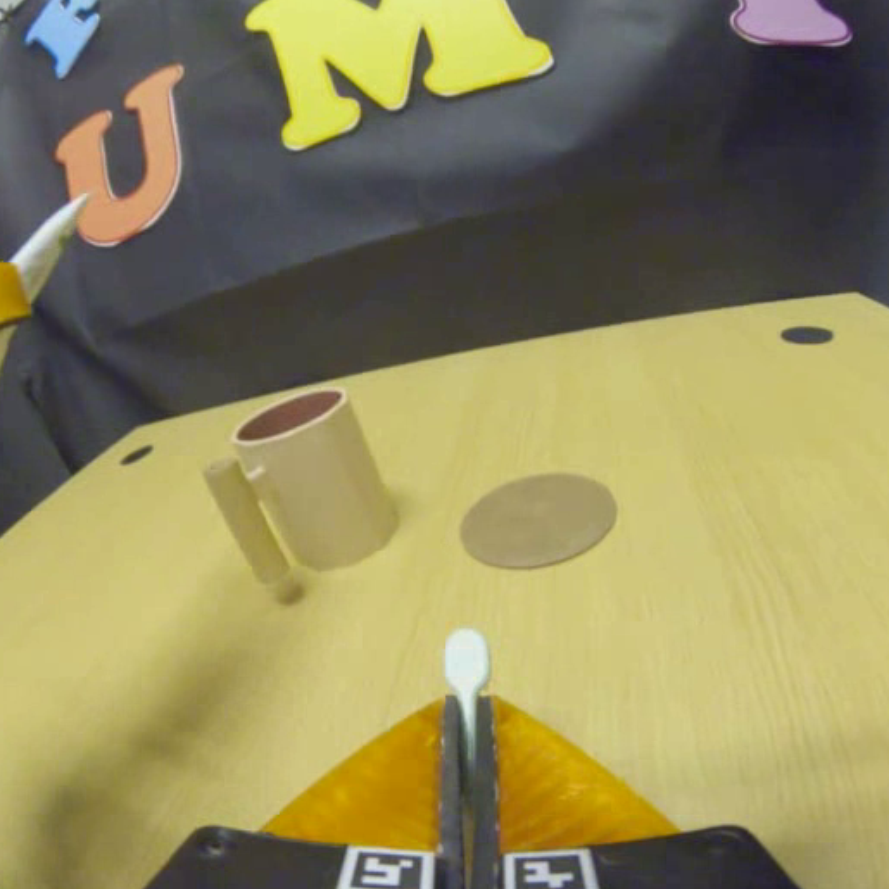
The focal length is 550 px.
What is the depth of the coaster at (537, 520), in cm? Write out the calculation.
Real span ~ 9.4 cm
Opposite edges: (460, 534), (617, 508)
Span in the image = sqrt((617 - 460)**2 + (534 - 508)**2) = 159 px
Distance = focal length * real span / span in the image = 550 * 9.4 / 159 = 32.5 cm
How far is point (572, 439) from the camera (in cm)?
40.6
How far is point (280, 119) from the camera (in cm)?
54.3
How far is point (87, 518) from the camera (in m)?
0.53
